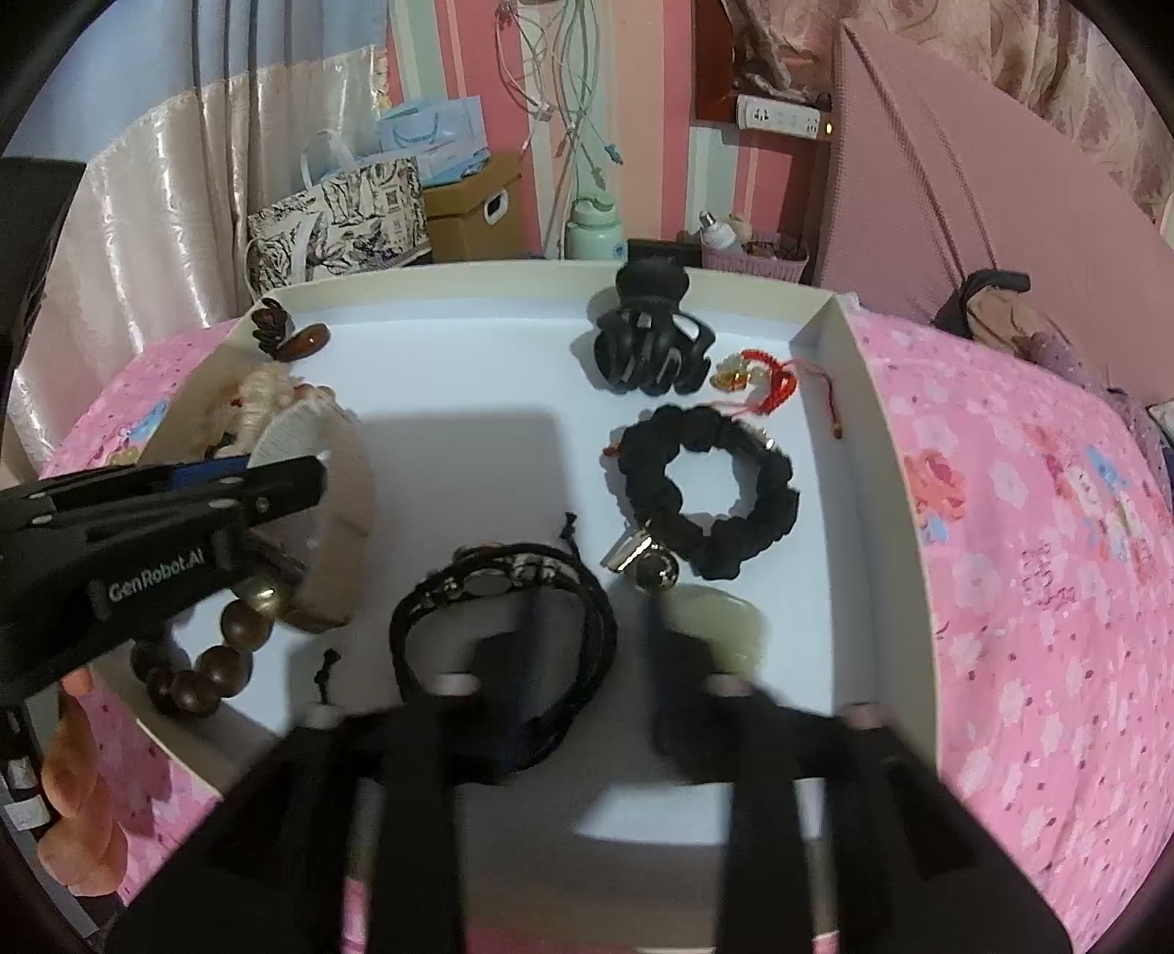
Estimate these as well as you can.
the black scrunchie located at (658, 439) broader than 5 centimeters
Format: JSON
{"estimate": true}

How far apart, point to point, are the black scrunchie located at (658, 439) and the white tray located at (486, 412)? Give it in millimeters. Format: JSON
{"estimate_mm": 76}

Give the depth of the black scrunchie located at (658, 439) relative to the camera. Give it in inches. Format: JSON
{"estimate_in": 6.1}

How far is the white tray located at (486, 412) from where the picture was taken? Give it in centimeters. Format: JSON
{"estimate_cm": 18.7}

